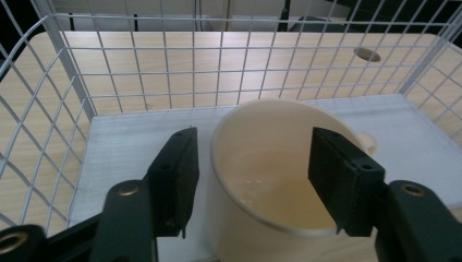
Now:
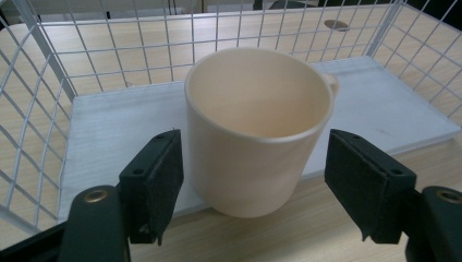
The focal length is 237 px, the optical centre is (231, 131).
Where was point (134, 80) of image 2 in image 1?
[155, 101]
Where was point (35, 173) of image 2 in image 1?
[45, 196]
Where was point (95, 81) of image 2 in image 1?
[116, 101]
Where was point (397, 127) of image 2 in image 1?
[433, 182]
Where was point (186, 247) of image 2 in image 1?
out of view
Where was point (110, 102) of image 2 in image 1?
[129, 125]
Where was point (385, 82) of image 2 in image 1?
[419, 127]
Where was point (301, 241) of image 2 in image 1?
out of view
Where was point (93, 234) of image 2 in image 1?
on the gripper
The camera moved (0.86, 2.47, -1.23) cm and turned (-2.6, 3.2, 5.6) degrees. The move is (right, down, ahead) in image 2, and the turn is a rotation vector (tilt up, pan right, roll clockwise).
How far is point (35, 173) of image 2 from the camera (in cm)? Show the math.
Same point in image 1: (45, 196)
Lens distortion: small
Without the rotation = (45, 196) rotated by (2.6, -3.2, -5.6) degrees = (32, 206)
Parallax in y = 206 − 173 = 33 px
Pixels from centre = 206 − 131 = 75 px
Depth = (focal length × move down − pixels from centre × move ahead) / parallax = (237 × 2.47 − 75 × (-1.23)) / 33 = (585.39 − (-92.25)) / 33 = 677.64 / 33 = 20.5 cm
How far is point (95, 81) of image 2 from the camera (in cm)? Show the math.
Same point in image 1: (116, 101)
Lens distortion: small
Without the rotation = (116, 101) rotated by (2.6, -3.2, -5.6) degrees = (95, 101)
Parallax in y = 101 − 81 = 20 px
Pixels from centre = 101 − 131 = -30 px
Depth = (focal length × move down − pixels from centre × move ahead) / parallax = (237 × 2.47 − (-30) × (-1.23)) / 20 = (585.39 − 36.9) / 20 = 548.49 / 20 = 27.4 cm
